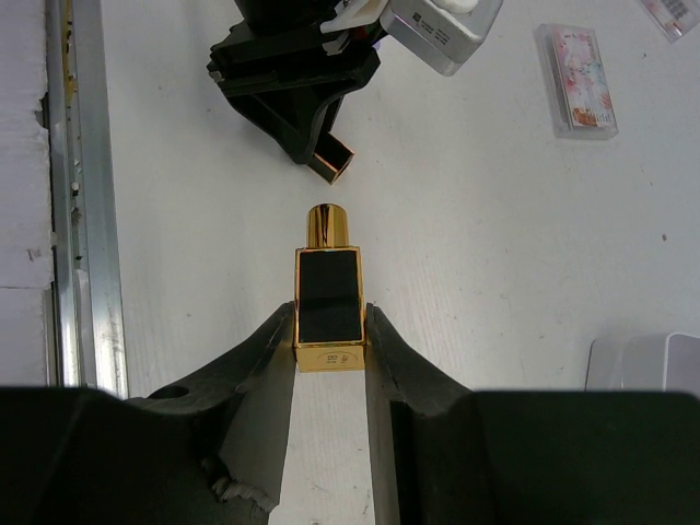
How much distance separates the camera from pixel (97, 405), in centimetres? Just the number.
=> 3.8
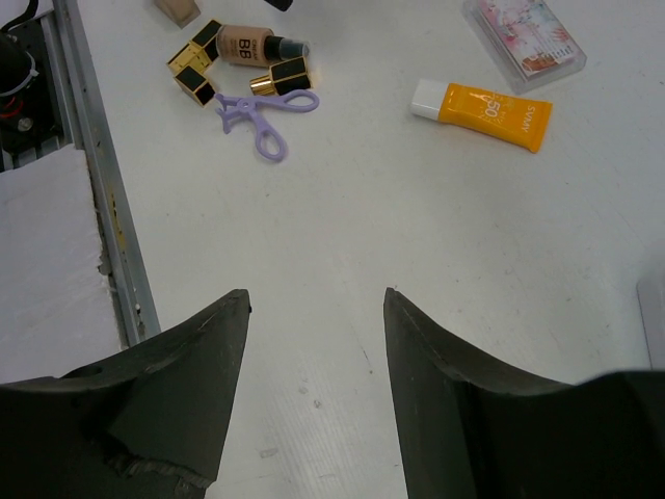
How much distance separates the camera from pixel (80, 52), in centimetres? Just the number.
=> 50.5
